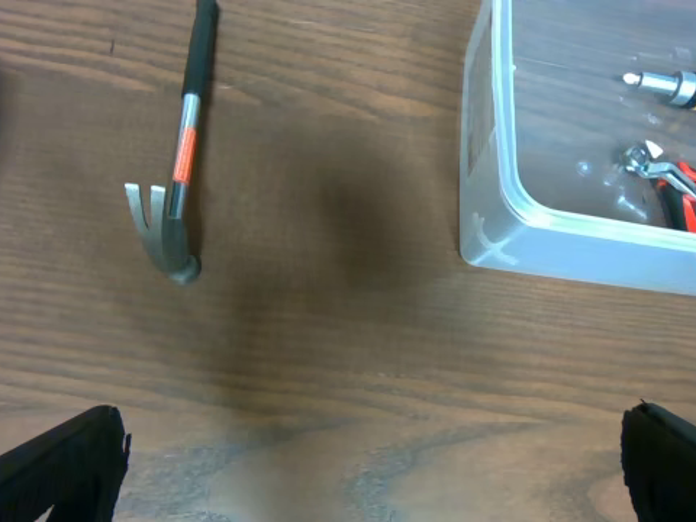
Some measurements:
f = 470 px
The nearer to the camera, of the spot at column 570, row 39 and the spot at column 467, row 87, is the spot at column 467, row 87.
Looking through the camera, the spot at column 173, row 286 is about 25.8 centimetres away.
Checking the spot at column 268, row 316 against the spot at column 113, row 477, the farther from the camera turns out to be the spot at column 268, row 316.
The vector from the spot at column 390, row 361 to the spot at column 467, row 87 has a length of 17.7 centimetres.
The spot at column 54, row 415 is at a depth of 23.5 centimetres.
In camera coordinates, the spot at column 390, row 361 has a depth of 25.5 centimetres.
